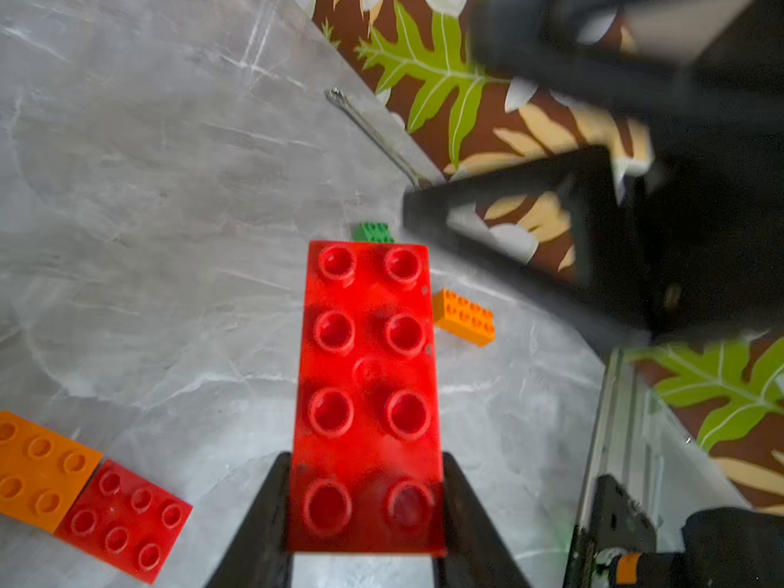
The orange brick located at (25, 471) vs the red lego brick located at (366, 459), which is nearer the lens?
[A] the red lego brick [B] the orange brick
A
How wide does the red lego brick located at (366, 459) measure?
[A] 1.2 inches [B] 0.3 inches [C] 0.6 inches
A
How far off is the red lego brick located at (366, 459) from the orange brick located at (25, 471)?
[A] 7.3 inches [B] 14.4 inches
A
